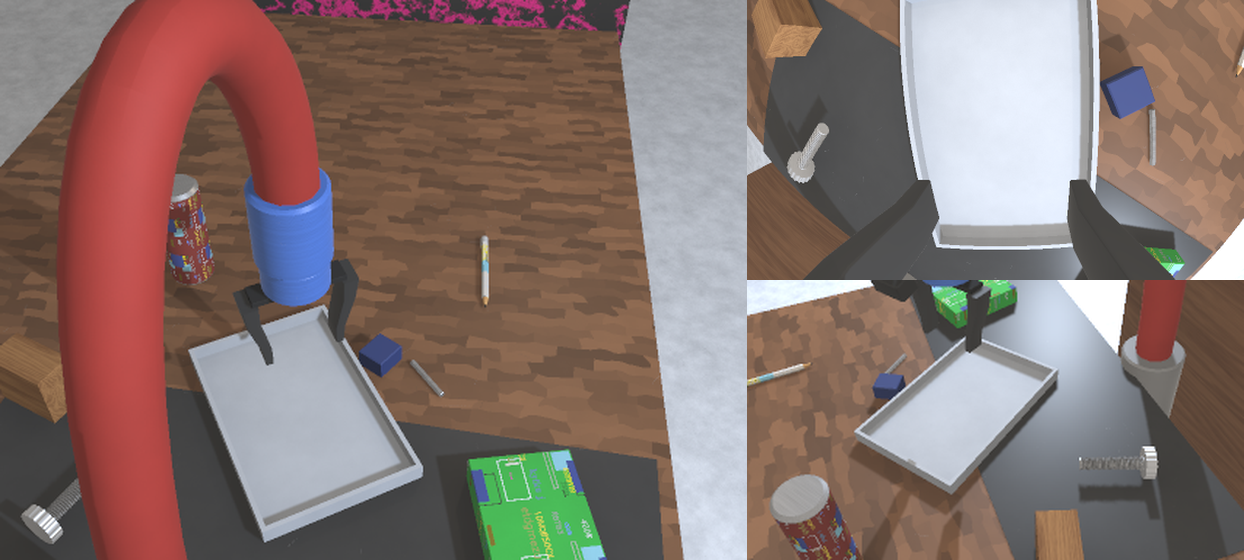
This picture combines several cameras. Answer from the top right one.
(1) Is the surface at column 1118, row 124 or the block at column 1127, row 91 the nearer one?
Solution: block at column 1127, row 91
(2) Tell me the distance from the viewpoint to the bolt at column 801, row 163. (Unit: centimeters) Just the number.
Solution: 22.8
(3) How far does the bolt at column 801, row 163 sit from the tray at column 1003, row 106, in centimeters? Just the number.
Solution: 25.2
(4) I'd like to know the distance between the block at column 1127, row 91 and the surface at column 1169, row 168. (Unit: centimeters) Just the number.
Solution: 10.7
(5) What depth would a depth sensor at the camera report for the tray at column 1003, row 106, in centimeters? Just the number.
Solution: 20.3
